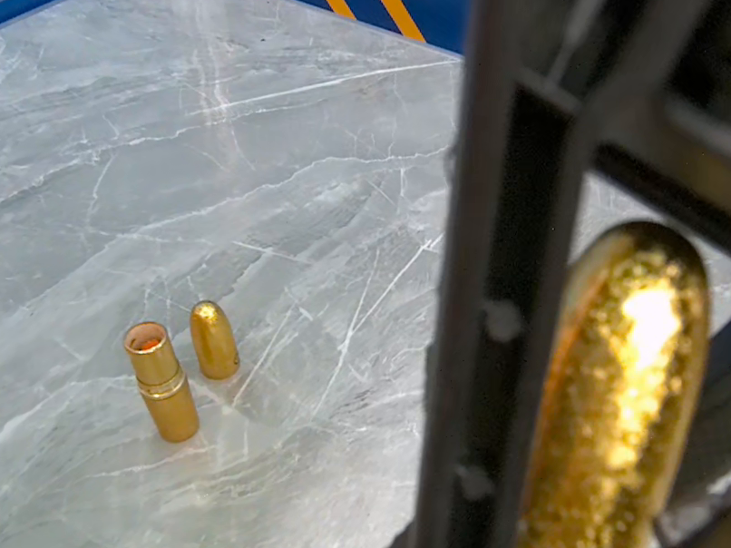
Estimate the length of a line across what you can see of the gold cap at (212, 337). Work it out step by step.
Actual size ≈ 3.9 cm
Edges: (203, 300), (223, 378)
Apparent size = √((223 - 203)² + (378 - 300)²) = 81 px
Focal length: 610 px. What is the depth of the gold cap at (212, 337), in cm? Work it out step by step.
Depth = focal length × actual size / apparent size = 610 × 3.9 / 81 = 29.4 cm
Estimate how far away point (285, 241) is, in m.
0.372
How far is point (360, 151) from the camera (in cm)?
43.6
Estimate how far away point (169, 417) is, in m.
0.270
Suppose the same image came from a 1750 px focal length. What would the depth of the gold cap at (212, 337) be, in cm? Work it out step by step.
Depth = focal length × actual size / apparent size = 1750 × 3.9 / 81 = 84.3 cm
